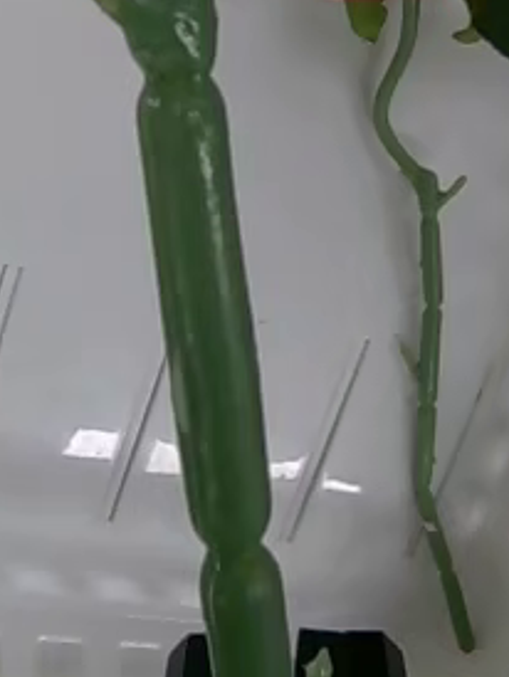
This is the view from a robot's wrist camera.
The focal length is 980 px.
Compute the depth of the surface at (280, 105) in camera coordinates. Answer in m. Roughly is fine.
0.26 m.
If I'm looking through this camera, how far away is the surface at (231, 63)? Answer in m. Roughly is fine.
0.25 m.
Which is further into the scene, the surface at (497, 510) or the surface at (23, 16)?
The surface at (497, 510).
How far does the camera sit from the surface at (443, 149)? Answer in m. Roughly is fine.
0.28 m.
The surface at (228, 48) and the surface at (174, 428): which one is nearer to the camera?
The surface at (228, 48).
